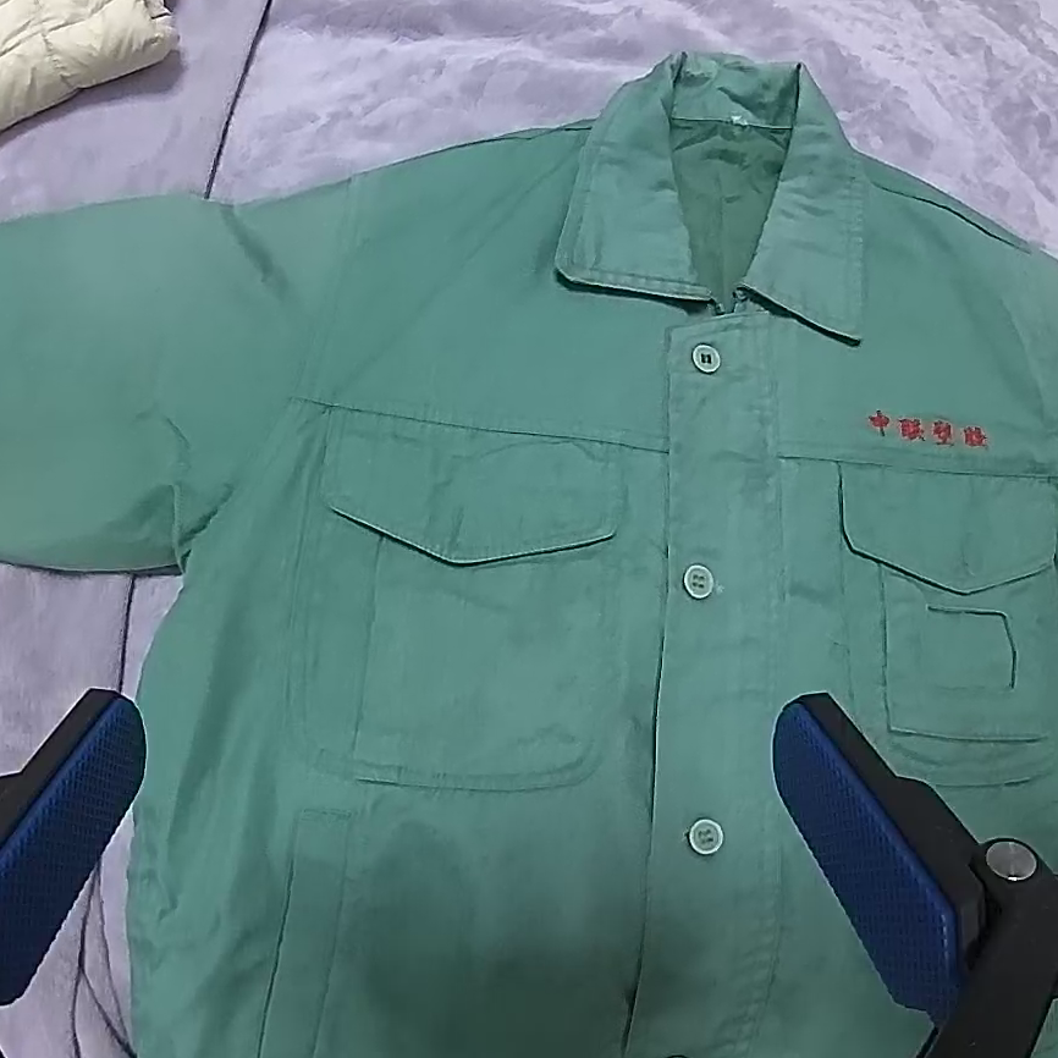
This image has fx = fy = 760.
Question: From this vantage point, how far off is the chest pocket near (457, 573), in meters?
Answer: The chest pocket near (457, 573) sits about 0.323 m away.

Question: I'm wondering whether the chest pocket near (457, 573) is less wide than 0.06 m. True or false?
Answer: false

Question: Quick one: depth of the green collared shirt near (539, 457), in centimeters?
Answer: It's about 34.0 cm away.

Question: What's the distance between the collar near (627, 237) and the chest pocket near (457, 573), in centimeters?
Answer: Roughly 19.2 cm.

